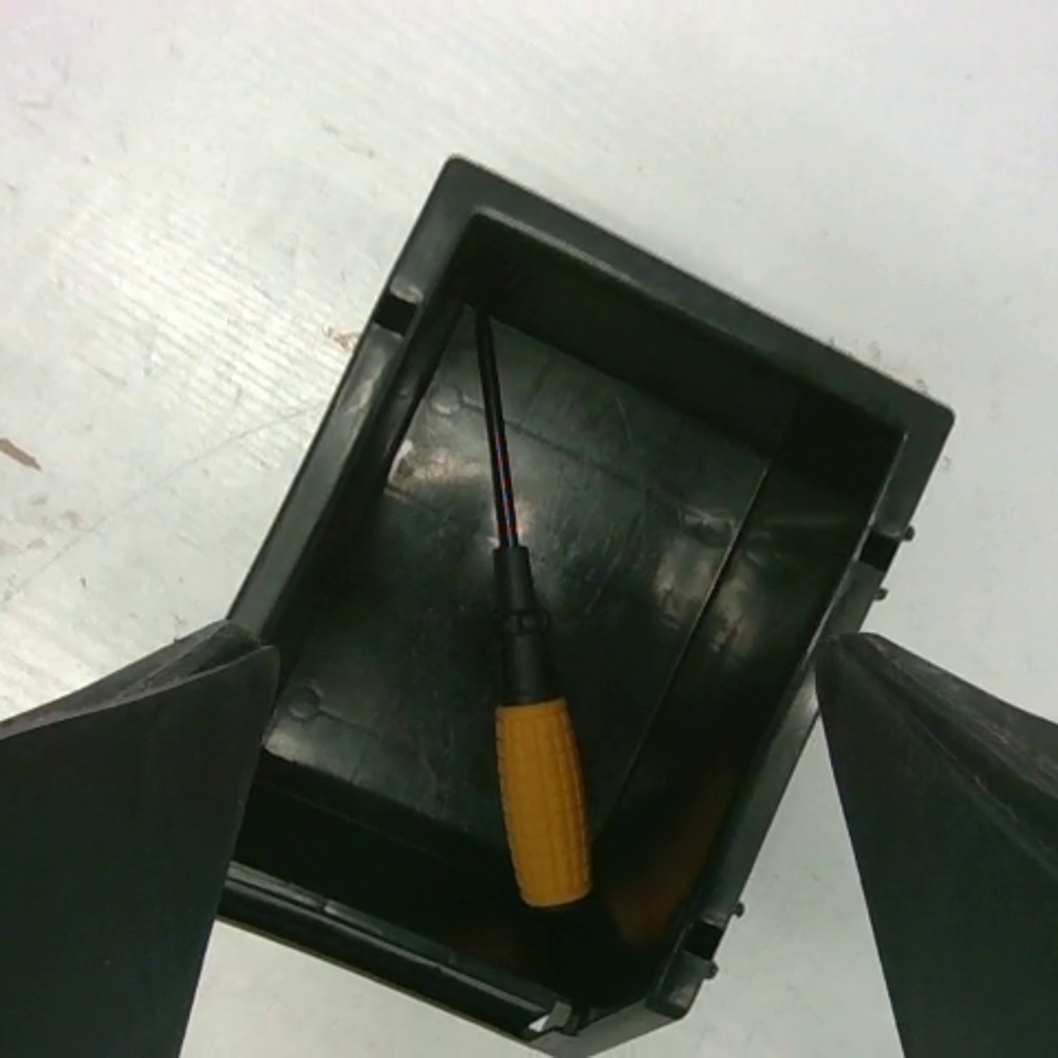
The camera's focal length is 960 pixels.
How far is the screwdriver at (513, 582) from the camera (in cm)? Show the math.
Physical span ≈ 15.3 cm
Edge pixels: (479, 334), (558, 906)
Apparent span = √((558 − 479)² + (906 − 334)²) = 577 px
Depth = focal length × physical span / apparent span = 960 × 15.3 / 577 = 25.5 cm
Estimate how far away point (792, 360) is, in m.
0.198
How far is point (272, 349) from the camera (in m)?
0.258
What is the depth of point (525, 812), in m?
0.247
